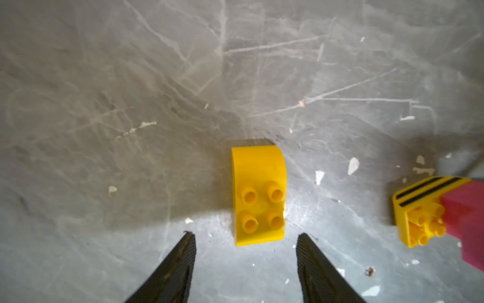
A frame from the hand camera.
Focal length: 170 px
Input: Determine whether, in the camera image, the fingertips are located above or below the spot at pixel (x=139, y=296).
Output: above
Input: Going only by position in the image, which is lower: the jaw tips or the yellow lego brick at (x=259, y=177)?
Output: the jaw tips
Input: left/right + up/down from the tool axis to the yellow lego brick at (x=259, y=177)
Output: 1.0 centimetres right; 2.7 centimetres up
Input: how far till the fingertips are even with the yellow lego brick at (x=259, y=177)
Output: 2.1 centimetres
